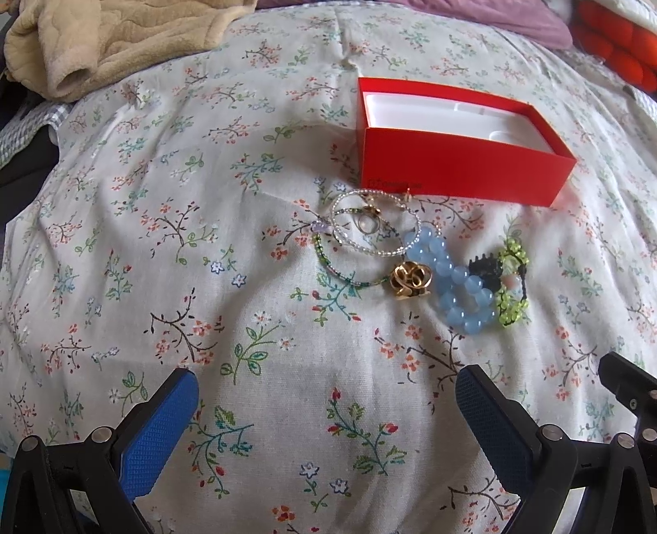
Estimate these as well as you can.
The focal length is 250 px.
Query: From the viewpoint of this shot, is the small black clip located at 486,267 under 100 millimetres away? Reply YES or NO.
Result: NO
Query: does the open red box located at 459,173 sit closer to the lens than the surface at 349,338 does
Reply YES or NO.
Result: NO
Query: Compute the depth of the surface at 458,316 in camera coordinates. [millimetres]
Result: Depth: 175 millimetres.
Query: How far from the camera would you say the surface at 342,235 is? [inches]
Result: I'd estimate 8.0 inches.
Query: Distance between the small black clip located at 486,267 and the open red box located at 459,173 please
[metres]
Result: Around 0.075 metres.
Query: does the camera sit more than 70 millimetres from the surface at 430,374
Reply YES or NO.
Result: YES
